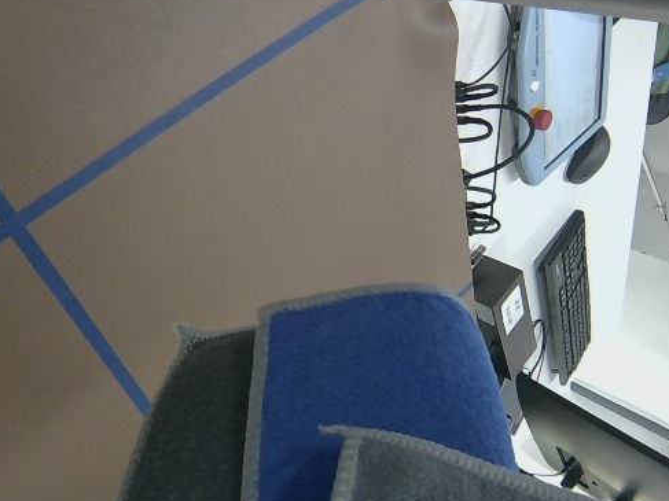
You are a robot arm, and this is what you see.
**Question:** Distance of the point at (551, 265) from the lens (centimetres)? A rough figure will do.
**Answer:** Approximately 117 centimetres

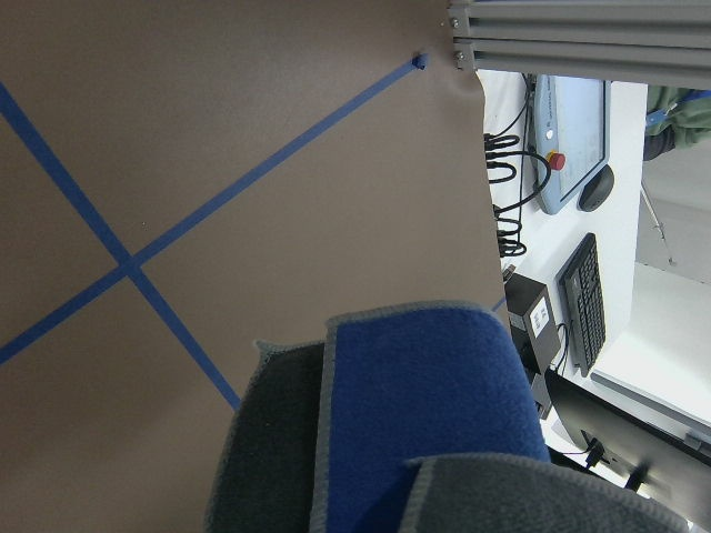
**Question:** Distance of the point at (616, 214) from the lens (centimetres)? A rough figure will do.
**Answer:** Approximately 124 centimetres

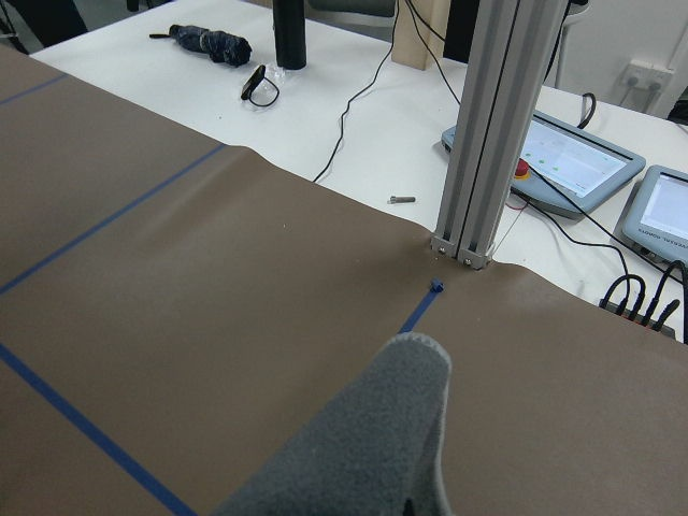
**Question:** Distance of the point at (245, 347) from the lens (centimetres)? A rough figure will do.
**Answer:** Approximately 50 centimetres

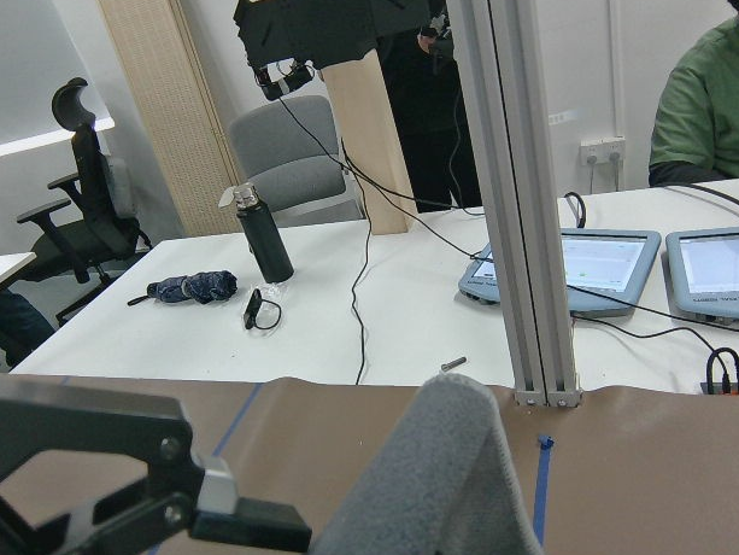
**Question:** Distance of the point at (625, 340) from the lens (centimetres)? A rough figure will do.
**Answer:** Approximately 82 centimetres

